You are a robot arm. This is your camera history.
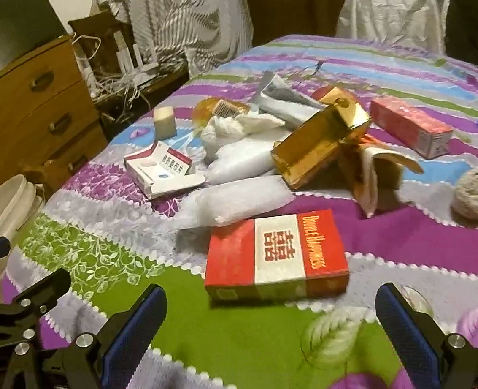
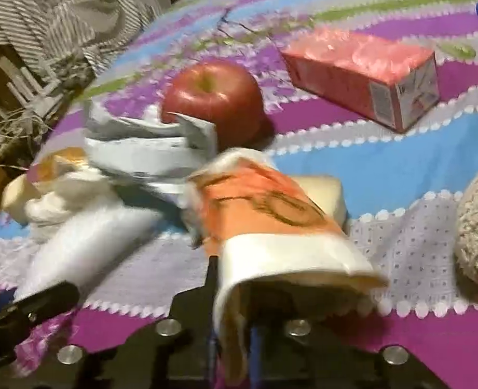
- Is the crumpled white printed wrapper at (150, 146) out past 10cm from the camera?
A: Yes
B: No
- A
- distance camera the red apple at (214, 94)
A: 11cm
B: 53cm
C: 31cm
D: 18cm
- D
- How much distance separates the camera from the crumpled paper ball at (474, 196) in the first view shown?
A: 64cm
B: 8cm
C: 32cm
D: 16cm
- D
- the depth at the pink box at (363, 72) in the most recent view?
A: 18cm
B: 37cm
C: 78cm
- A
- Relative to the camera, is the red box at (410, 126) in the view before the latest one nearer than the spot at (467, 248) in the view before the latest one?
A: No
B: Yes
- A
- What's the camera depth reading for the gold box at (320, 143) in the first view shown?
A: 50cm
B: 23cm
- B
